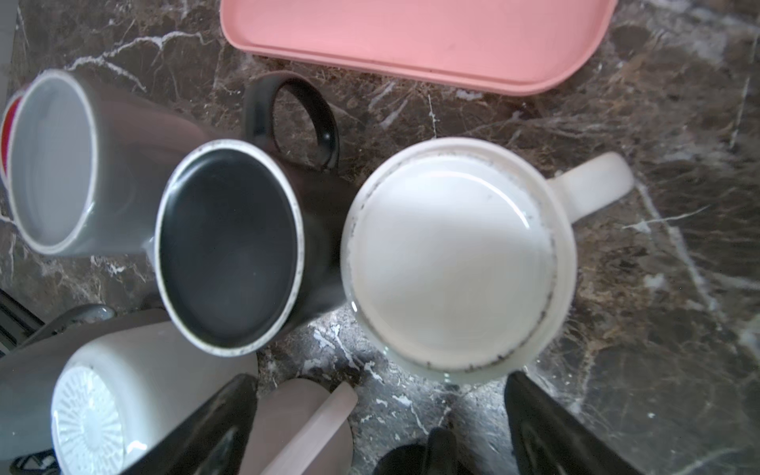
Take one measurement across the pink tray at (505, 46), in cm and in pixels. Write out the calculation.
True span ≈ 23.7 cm
Edges: (237, 47), (596, 47)
Apparent span = 596 − 237 = 359 px
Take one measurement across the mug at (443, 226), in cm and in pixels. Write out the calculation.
True span ≈ 7.8 cm
Edges: (363, 185), (573, 293)
Apparent span = √((573 − 363)² + (293 − 185)²) = 236 px
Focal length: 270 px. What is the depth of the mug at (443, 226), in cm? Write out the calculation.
Distance from the camera = focal length × true span ÷ apparent span = 270 × 7.8 ÷ 236 = 8.9 cm
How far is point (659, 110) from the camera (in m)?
0.134
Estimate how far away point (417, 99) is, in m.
0.176
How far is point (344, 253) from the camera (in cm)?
10.2
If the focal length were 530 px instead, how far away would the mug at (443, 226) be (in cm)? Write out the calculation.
Distance from the camera = focal length × true span ÷ apparent span = 530 × 7.8 ÷ 236 = 17.5 cm
